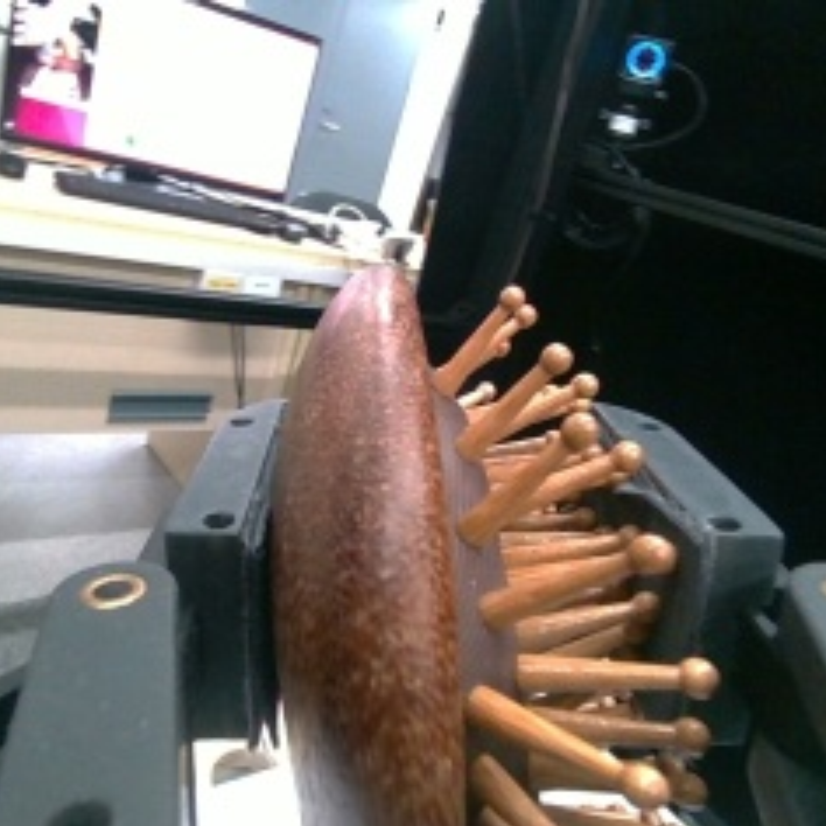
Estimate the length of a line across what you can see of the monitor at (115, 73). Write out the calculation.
Actual size: about 59.1 cm
Edges: (8, 50), (302, 115)
Apparent size = sqrt((302 - 8)^2 + (115 - 50)^2) = 301 px
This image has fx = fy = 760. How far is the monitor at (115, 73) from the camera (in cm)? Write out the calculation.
Depth = focal length * actual size / apparent size = 760 * 59.1 / 301 = 149.2 cm
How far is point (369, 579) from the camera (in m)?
0.071
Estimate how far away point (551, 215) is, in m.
1.349
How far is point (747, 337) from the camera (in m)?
1.200
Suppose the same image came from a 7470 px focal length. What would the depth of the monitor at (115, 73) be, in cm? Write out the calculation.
Depth = focal length * actual size / apparent size = 7470 * 59.1 / 301 = 1466.7 cm
